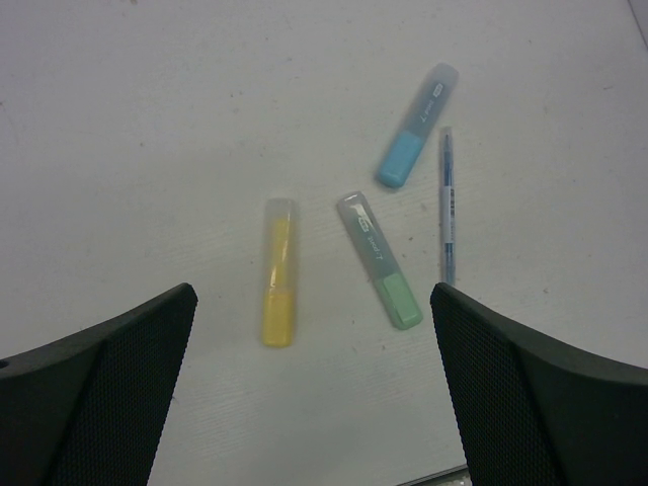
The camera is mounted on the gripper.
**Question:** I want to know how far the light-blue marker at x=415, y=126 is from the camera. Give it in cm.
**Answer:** Its depth is about 32.5 cm.

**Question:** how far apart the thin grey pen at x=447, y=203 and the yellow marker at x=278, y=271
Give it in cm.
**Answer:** That's roughly 15.2 cm.

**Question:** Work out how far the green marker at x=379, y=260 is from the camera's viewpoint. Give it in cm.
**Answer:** 31.6 cm, roughly.

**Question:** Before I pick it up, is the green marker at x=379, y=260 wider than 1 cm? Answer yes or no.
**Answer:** yes

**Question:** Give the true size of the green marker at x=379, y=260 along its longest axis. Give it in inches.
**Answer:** Looks like 4.6 in.

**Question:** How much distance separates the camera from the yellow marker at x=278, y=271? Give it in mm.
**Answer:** 315 mm.

